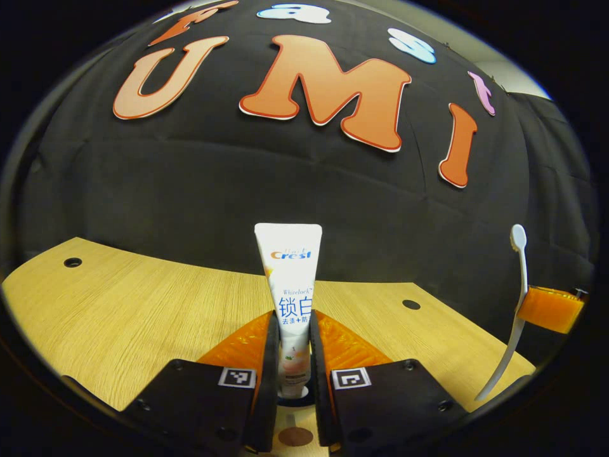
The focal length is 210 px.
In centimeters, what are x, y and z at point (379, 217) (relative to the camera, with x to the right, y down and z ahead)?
(18.9, -3.2, 48.5)

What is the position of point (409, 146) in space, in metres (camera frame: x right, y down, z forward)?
(0.267, -0.237, 0.426)

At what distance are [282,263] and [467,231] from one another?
737 millimetres

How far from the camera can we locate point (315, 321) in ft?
0.40

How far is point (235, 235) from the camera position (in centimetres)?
42.7

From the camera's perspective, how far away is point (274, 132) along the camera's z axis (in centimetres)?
36.0

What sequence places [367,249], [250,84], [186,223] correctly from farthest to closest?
1. [367,249]
2. [186,223]
3. [250,84]

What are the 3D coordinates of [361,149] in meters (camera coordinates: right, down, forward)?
(0.127, -0.199, 0.408)

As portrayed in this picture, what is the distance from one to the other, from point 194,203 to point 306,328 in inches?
14.84

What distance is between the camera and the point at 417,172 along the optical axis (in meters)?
0.46

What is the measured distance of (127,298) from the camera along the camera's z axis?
0.776 feet

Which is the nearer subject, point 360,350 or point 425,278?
point 360,350

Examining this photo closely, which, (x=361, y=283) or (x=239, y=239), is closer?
(x=239, y=239)

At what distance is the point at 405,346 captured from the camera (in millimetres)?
285

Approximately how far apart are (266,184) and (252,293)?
260mm

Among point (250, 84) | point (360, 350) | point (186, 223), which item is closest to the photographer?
point (360, 350)

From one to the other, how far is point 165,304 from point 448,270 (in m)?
0.86

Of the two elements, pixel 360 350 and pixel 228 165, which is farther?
pixel 228 165

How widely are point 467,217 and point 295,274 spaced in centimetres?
70.8

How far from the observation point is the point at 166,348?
179 millimetres

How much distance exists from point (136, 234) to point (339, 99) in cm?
58.8

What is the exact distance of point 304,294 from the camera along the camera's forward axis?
12.1 cm

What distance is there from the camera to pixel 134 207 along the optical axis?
348 mm
